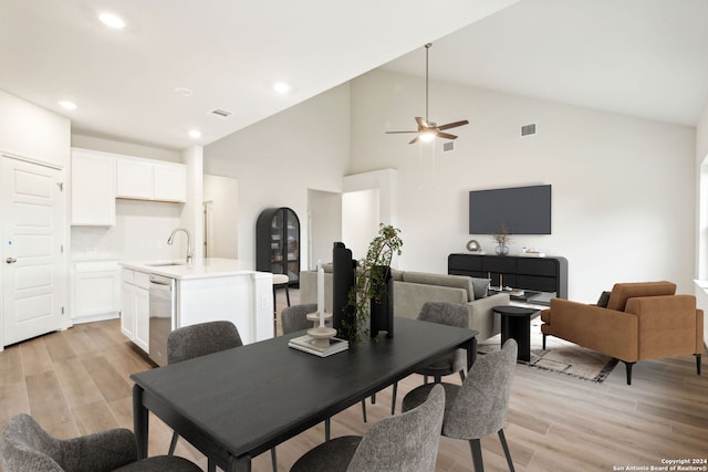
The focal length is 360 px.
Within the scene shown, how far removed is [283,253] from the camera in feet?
23.9

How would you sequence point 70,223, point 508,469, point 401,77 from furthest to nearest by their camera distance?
point 401,77 > point 70,223 > point 508,469

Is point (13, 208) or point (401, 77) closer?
point (13, 208)

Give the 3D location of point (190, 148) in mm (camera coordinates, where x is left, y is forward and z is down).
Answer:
(2652, 5859, -1420)

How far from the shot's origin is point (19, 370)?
10.8 ft

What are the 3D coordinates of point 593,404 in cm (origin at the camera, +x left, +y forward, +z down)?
(-177, 266, 124)

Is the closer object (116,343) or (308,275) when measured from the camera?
(116,343)

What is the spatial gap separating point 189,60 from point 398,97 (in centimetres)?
610

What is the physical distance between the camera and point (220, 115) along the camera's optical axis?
177 inches

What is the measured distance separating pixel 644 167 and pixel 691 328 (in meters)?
3.39

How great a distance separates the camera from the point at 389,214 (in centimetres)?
850

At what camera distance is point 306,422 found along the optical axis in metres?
1.05

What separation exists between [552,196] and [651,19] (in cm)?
384

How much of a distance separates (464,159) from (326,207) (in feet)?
12.1

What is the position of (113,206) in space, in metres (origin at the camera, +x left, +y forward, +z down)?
(3.45, 5.16, -0.43)

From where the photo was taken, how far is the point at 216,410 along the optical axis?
1.08 m

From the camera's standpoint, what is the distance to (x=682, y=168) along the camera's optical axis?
5203 mm

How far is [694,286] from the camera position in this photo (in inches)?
196

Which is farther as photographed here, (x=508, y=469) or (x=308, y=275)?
(x=308, y=275)

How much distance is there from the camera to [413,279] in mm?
4102

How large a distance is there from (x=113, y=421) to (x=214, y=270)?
1.37 metres

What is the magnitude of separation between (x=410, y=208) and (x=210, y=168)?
4346 mm

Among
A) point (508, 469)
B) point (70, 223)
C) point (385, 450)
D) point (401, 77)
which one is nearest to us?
point (385, 450)
